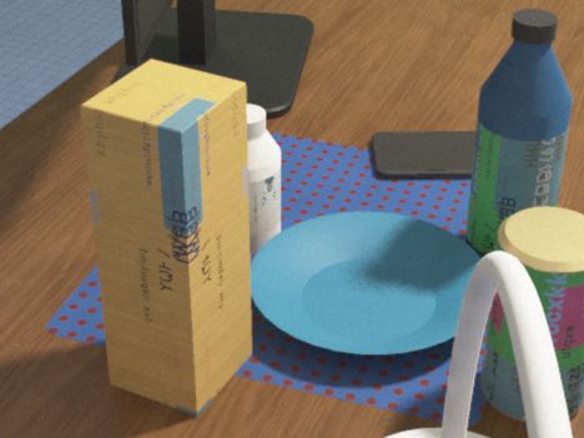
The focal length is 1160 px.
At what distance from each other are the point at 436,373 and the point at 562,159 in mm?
179

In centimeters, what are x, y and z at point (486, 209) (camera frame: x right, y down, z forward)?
(13.8, -0.7, 82.0)

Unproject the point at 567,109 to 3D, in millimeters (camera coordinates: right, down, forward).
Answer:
(187, -74, 777)

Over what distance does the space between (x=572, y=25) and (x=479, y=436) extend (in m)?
0.668

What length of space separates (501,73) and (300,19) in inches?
18.19

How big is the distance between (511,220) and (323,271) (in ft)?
0.640

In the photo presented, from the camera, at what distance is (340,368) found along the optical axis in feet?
2.479

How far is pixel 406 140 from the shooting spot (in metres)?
0.993

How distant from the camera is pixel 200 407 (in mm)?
719

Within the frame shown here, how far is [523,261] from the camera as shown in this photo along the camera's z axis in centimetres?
65.0

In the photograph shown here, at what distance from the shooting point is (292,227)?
854 mm

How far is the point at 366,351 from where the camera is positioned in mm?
735

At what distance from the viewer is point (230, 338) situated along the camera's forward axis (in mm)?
731

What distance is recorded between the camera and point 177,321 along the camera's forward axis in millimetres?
684

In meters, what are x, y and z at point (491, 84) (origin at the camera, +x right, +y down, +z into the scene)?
(0.136, -0.092, 0.784)

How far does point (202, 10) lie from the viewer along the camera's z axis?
1081 millimetres
